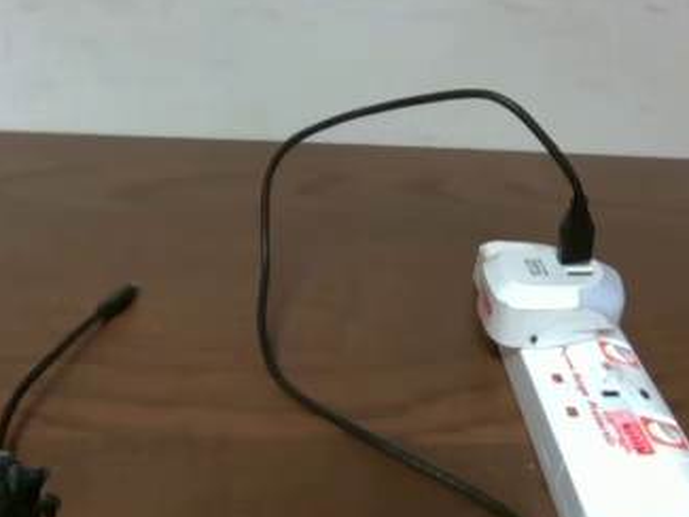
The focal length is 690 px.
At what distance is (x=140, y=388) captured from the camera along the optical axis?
34.1 centimetres

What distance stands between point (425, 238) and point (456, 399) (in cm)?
16.0

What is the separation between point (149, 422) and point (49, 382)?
6.1 cm

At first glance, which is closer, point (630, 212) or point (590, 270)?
point (590, 270)

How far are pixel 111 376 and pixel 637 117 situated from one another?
1.608 feet

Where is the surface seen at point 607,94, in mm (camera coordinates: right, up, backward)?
(228, 142, -591)

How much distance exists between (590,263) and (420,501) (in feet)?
0.484

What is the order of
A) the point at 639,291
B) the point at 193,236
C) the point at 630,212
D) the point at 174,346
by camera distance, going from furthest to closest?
1. the point at 630,212
2. the point at 193,236
3. the point at 639,291
4. the point at 174,346

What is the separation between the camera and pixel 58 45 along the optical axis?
1.840ft

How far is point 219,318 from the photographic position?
1.284 ft

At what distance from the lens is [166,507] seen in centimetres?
28.2

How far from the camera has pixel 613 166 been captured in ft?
1.958

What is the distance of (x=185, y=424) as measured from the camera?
1.056 ft

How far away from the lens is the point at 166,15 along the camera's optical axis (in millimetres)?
551

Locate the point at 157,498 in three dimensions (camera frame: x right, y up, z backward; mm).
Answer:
(-77, -100, -285)

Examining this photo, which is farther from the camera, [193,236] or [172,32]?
[172,32]

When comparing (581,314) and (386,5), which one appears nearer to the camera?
(581,314)

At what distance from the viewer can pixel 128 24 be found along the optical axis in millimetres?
554

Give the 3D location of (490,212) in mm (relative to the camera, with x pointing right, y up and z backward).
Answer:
(110, 34, -513)

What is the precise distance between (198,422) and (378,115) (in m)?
0.353

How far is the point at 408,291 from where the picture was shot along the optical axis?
1.385ft

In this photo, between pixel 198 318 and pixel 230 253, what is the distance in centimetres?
7.2

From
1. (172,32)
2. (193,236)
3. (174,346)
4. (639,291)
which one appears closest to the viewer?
(174,346)
